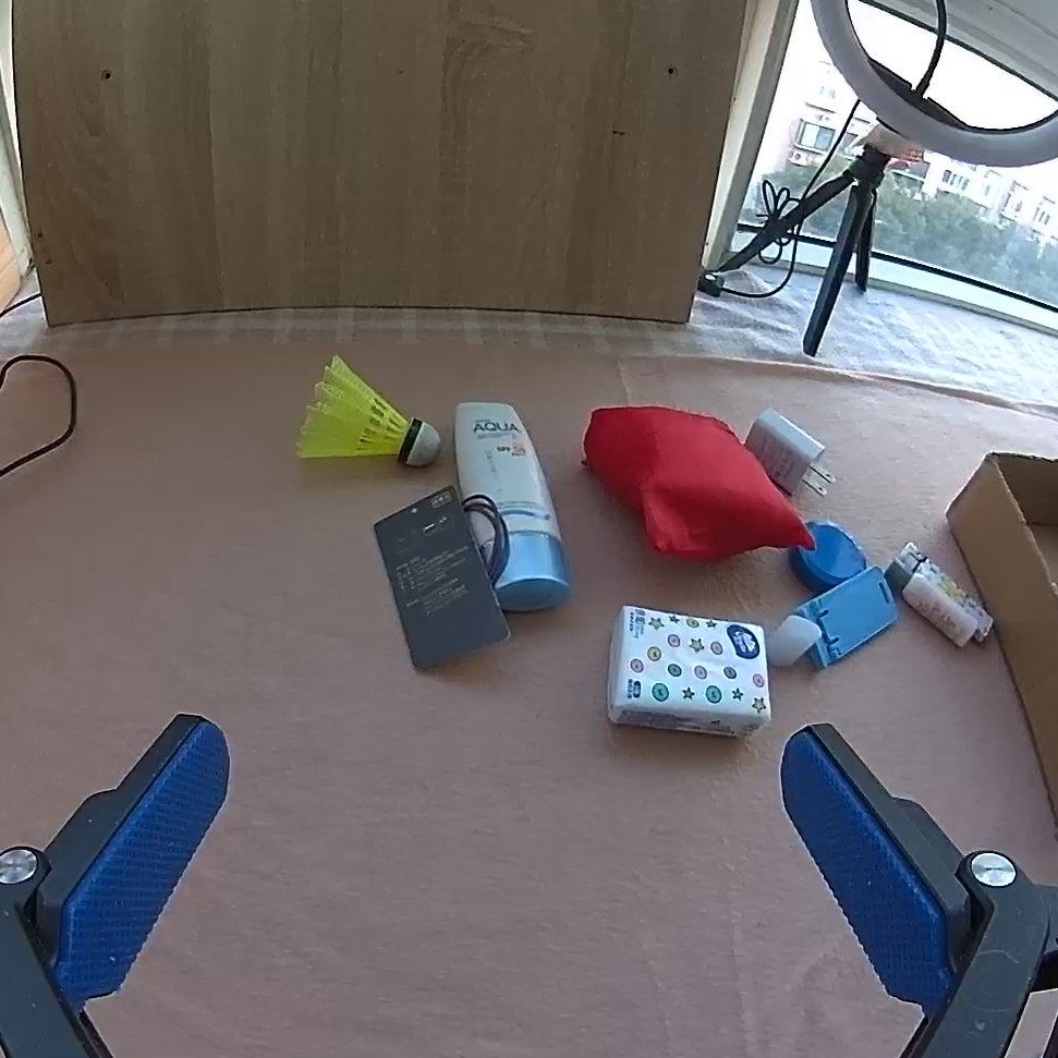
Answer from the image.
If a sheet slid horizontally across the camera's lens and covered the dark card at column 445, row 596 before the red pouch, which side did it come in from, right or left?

Left

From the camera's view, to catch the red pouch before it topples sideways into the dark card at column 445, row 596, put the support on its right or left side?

Left

